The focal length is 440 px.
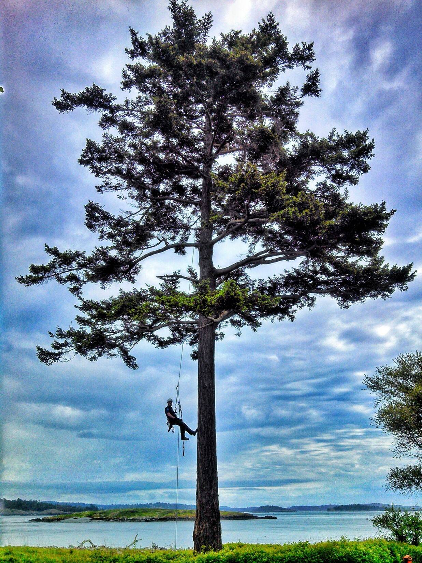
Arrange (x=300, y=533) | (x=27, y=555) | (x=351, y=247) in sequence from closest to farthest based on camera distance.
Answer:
(x=27, y=555) < (x=351, y=247) < (x=300, y=533)

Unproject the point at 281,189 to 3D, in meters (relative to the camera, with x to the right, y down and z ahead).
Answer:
(1.74, -2.27, 10.80)

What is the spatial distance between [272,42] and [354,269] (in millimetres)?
7582

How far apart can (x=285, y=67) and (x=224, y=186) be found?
5757 millimetres

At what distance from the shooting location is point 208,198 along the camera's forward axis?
551 inches

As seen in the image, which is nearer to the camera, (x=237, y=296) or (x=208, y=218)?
(x=237, y=296)

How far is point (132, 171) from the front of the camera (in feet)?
45.6

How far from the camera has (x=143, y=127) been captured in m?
14.3

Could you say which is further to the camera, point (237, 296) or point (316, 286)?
point (316, 286)

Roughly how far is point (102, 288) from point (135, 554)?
774cm

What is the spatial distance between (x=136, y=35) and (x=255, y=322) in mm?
10354

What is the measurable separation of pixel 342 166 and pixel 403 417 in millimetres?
8549

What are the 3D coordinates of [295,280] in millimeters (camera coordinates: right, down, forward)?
(2657, -37, 13672)

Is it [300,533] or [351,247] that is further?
[300,533]

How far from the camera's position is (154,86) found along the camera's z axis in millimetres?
14172

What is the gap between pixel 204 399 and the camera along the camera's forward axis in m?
11.4

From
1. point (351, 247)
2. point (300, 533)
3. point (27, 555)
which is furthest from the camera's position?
point (300, 533)

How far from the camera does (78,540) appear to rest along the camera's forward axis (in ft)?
49.5

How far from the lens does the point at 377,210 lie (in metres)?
11.4

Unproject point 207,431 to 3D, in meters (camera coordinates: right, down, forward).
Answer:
(-0.08, 3.80, 11.05)

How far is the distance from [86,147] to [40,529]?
23.5m

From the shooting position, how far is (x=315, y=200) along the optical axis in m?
11.1

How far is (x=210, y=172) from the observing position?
43.9ft
